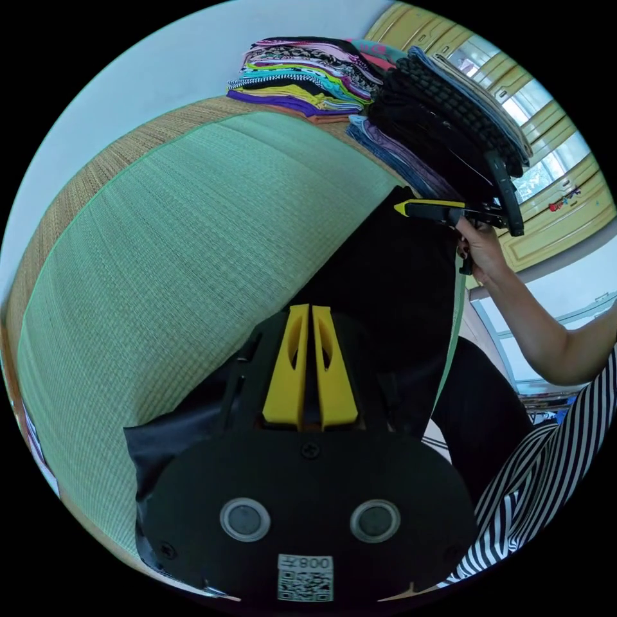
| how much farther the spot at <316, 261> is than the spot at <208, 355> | 3.3 inches |
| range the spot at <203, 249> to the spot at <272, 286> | 5.7 inches |
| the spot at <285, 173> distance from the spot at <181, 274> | 13.2 inches |
